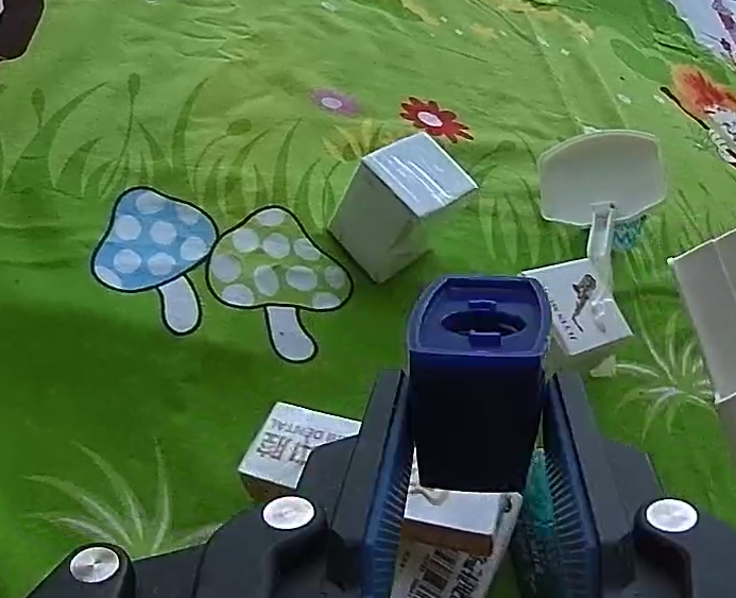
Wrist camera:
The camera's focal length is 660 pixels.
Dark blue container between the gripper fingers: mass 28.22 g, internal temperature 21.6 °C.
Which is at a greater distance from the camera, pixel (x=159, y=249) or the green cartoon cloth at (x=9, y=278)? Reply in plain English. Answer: Pixel (x=159, y=249), it's more distant.
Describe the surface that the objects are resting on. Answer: The objects rest on a mostly green cloth printed with mushrooms, grass and flowers.
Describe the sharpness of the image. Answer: Slightly soft and grainy
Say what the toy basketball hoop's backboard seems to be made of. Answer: White plastic
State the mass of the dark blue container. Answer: The dark blue container has a mass of 28.22 g.
